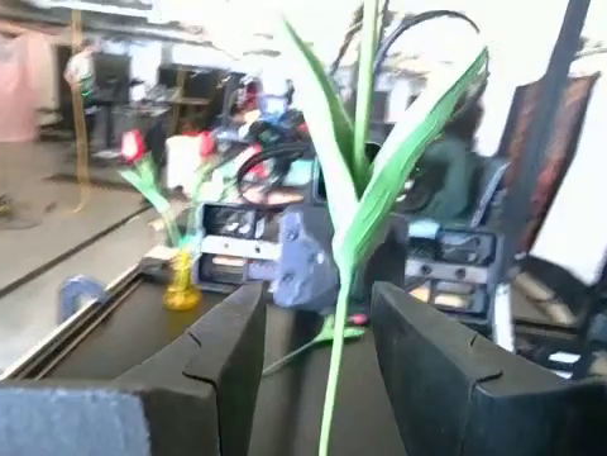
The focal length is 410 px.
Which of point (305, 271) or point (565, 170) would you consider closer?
point (305, 271)

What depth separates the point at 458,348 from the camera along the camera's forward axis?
0.229ft

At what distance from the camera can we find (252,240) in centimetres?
25.8

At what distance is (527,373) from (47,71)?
20.932ft

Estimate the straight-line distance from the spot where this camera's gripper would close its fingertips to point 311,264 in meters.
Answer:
0.11

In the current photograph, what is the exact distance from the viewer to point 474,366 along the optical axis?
0.06m

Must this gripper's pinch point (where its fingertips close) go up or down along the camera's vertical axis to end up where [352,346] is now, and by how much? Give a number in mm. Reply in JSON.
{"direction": "down", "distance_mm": 190}

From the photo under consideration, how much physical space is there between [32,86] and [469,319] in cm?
598.9

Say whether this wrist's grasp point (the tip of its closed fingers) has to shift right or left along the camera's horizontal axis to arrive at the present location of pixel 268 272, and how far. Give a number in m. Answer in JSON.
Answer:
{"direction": "left", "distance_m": 0.027}

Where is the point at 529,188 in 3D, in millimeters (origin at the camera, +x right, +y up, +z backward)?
(415, 73, -769)

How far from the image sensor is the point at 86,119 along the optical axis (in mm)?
5337

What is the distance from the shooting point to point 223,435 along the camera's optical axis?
6.0 centimetres

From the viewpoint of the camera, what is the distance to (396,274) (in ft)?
0.75

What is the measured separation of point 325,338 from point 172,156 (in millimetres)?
4101

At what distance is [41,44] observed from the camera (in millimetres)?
5009

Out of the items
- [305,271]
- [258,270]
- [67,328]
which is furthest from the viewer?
[67,328]

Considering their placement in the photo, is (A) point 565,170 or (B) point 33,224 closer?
(A) point 565,170

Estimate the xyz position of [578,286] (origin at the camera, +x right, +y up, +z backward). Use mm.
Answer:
(1741, -374, -2649)

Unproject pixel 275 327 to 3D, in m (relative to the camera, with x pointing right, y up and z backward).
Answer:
(-0.053, -0.181, -0.746)

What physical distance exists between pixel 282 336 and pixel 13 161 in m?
5.66

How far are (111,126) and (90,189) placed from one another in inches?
52.48

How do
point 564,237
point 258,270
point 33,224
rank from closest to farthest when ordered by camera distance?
point 258,270 < point 564,237 < point 33,224

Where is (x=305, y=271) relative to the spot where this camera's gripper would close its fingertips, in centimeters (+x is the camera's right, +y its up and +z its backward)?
(-0.4, -0.4, -11.6)

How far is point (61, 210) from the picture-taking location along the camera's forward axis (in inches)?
145.08

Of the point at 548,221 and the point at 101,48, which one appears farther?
the point at 101,48

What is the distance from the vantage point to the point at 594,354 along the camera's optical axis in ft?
2.78

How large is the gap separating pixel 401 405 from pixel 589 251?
303.1 centimetres
